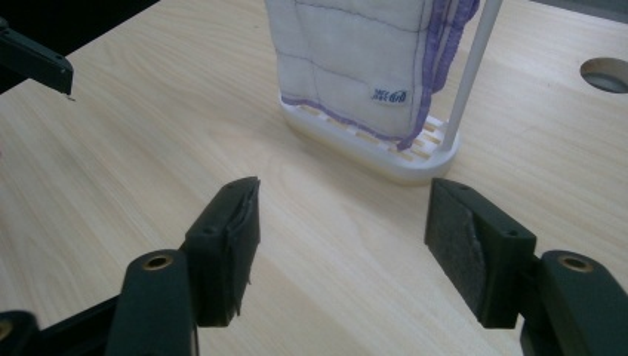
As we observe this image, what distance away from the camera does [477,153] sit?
0.265 meters

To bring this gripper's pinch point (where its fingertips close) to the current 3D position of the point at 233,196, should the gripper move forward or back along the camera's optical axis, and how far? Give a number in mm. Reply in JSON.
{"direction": "back", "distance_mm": 26}

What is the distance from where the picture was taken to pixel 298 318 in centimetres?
21.3

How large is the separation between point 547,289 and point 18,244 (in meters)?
0.365

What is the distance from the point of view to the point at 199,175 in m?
0.288

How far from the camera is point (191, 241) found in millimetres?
67

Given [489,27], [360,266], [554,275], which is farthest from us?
[360,266]

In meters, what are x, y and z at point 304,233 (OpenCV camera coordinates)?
(-0.007, 0.042, 0.245)

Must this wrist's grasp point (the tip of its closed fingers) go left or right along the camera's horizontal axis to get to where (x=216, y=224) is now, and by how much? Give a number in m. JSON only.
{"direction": "left", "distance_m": 0.030}

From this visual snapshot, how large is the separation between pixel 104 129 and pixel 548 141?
0.421 meters

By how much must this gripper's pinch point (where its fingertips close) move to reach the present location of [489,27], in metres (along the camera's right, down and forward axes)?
(0.080, -0.082, 0.049)

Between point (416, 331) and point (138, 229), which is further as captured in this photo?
point (138, 229)

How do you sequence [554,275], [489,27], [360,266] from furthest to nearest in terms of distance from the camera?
[360,266] > [489,27] > [554,275]

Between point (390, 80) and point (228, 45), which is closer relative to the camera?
point (390, 80)

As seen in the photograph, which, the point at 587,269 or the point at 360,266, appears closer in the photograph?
the point at 587,269

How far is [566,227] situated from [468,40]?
0.218 m

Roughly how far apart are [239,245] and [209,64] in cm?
35.2

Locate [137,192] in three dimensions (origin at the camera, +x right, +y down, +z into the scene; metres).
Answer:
(-0.158, 0.013, 0.287)

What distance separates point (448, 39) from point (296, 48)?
10.3 cm

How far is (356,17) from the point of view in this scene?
0.183 metres

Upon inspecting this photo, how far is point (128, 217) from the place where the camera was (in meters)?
0.273

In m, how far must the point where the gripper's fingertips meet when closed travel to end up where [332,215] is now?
0.140

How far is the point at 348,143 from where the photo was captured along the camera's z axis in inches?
10.26

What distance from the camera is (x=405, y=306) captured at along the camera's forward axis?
8.21 inches

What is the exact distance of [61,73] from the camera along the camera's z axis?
0.212 meters

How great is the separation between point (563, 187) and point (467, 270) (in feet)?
0.719

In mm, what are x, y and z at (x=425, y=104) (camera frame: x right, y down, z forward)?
(70, -46, 201)
